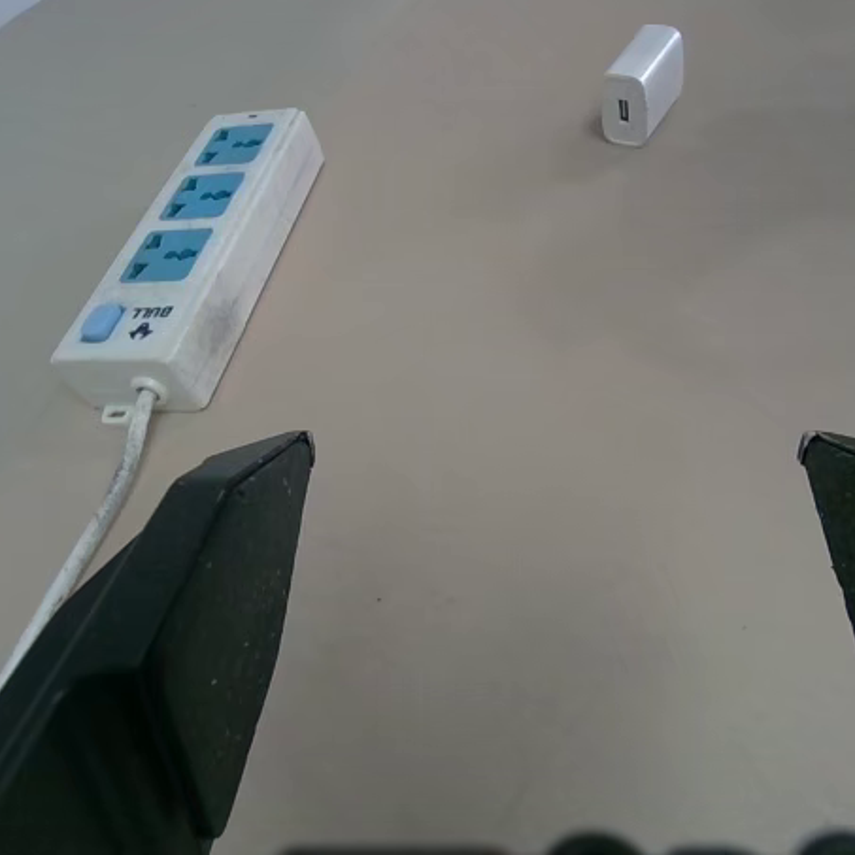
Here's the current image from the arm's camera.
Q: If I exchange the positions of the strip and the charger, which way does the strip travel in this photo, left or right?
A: right
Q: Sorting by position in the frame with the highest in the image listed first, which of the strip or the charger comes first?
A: the charger
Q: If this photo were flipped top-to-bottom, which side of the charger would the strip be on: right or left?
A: left
